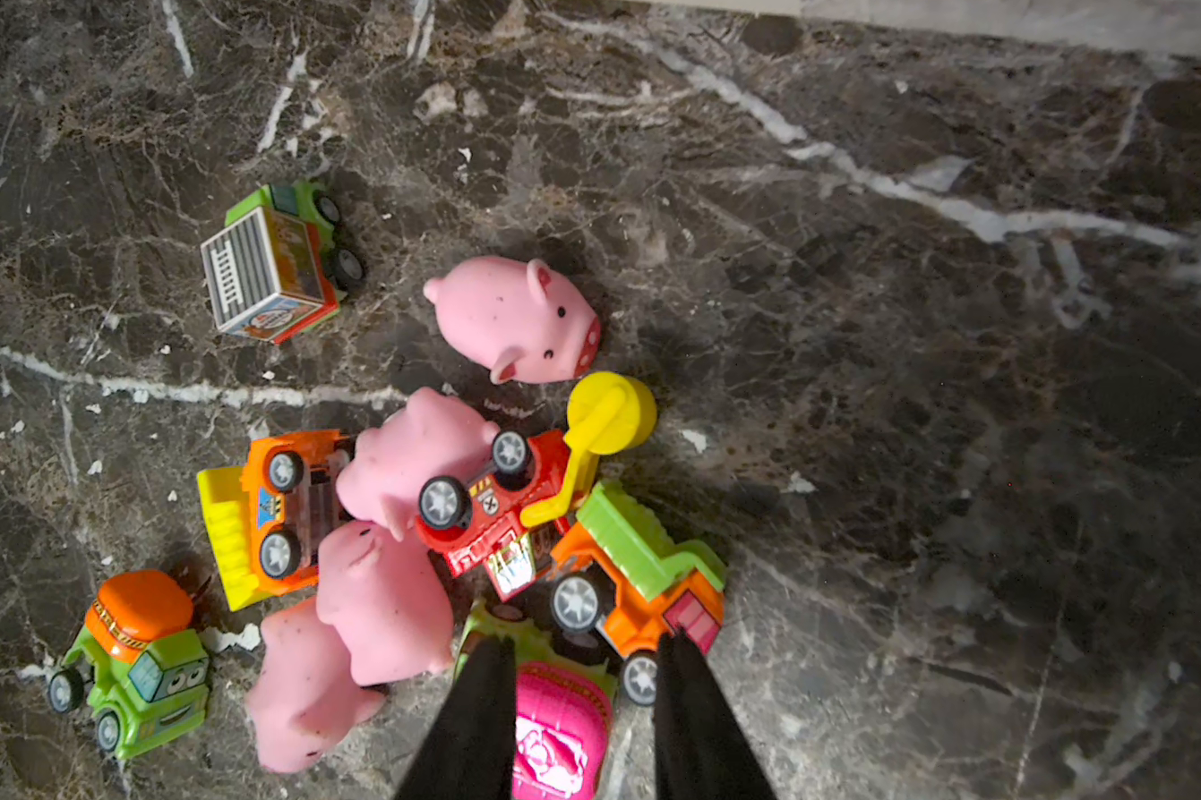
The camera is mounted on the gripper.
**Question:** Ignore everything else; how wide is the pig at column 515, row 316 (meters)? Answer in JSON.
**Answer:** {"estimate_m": 0.032}

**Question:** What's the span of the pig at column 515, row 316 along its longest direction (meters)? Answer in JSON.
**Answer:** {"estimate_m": 0.046}

